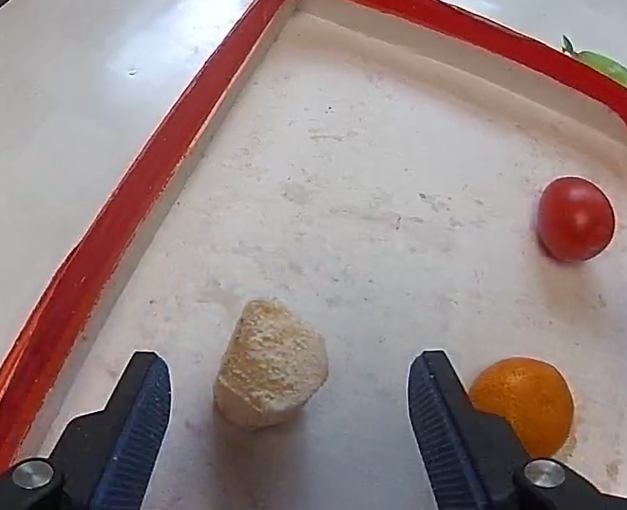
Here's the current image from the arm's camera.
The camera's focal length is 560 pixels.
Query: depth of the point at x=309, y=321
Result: 18.0 cm
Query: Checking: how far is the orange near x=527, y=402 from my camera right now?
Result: 14.7 cm
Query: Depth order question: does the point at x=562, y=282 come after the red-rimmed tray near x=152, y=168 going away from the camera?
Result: Yes
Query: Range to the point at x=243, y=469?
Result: 15.2 cm
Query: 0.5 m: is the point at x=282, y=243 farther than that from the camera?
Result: No
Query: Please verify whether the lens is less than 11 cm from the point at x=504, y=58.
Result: No
